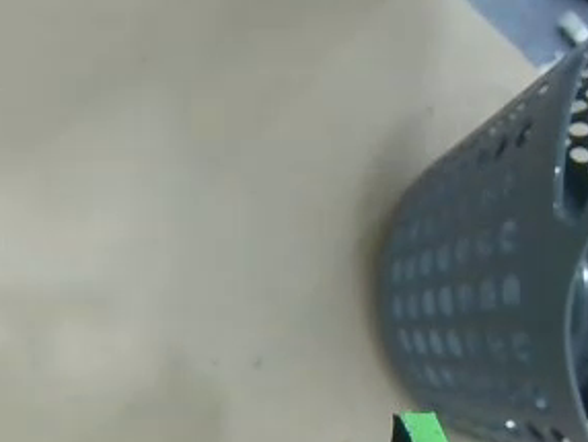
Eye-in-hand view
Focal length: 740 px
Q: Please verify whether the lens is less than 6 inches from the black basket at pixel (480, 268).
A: Nope
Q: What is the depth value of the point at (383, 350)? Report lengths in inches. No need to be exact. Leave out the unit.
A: 19
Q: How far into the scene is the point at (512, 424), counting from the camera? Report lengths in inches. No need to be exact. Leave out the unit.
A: 14
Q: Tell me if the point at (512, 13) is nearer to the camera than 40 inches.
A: Nope
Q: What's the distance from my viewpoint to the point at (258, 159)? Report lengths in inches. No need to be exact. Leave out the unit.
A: 18
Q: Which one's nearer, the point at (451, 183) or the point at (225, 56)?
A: point at (451, 183)
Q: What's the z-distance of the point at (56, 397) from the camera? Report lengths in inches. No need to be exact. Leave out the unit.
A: 16
